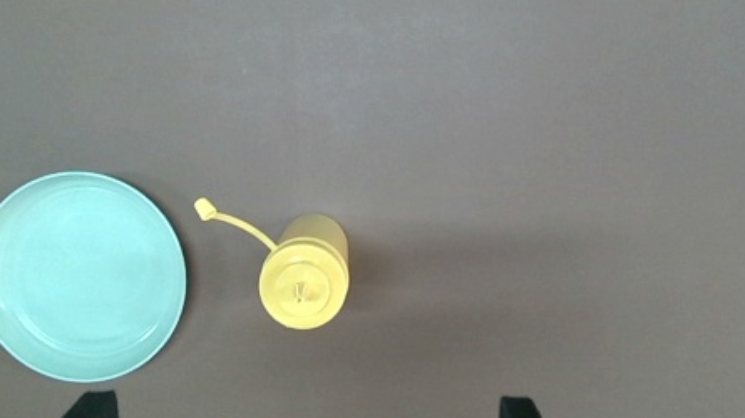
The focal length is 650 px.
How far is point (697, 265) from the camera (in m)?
0.610
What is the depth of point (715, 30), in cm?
59.4
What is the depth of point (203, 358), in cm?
62.4
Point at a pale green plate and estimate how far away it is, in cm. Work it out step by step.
Pixel: (79, 265)
Endpoints: (4, 201), (154, 351)
Apparent size = √((154 - 4)² + (351 - 201)²) = 212 px
Physical size ≈ 19.7 cm
Depth = focal length × physical size / apparent size = 650 × 19.7 / 212 = 60.4 cm
